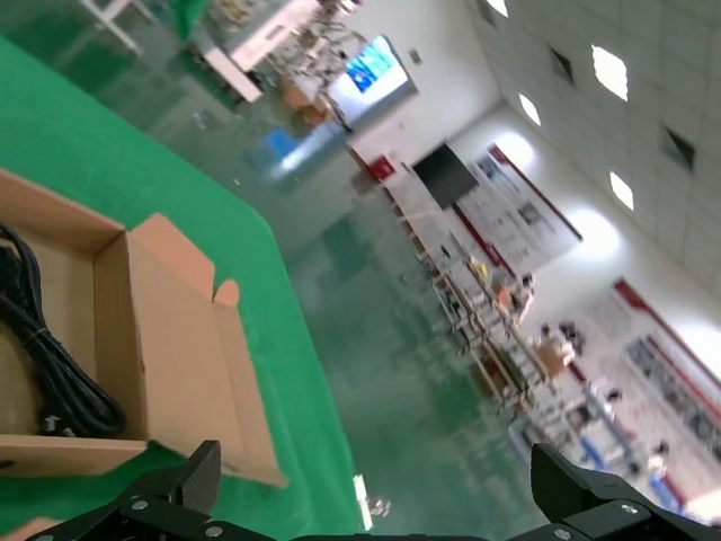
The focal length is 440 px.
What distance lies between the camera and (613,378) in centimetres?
417.2

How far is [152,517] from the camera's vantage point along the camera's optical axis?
9.3 cm

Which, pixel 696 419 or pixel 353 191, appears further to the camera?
pixel 353 191

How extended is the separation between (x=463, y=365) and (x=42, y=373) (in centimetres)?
434.5

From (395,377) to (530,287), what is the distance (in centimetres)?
237.8

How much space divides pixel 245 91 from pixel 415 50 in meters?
2.351

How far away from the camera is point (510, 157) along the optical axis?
578.1 centimetres

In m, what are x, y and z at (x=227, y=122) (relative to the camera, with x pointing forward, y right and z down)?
(3.839, -1.185, -1.312)

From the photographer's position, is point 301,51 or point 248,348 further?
point 301,51

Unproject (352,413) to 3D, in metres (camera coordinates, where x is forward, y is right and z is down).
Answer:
(2.345, -0.057, 0.747)

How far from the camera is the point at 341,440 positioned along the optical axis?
0.661m

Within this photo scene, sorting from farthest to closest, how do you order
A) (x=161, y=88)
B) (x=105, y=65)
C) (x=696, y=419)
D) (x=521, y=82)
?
(x=521, y=82) → (x=696, y=419) → (x=161, y=88) → (x=105, y=65)

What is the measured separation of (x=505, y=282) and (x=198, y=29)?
3914 millimetres

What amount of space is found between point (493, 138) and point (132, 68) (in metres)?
4.483

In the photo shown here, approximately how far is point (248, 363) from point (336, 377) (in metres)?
1.929

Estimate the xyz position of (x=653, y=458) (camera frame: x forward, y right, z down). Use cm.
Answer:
(377.7, 252.1, 160.7)

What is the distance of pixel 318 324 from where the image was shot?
8.833 feet

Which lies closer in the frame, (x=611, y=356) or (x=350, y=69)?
(x=611, y=356)

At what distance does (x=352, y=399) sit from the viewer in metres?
2.436

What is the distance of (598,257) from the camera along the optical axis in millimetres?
4872

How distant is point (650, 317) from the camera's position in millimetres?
4330

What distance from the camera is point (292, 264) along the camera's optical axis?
295.8 cm

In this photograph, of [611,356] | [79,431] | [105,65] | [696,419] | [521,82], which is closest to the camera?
[79,431]
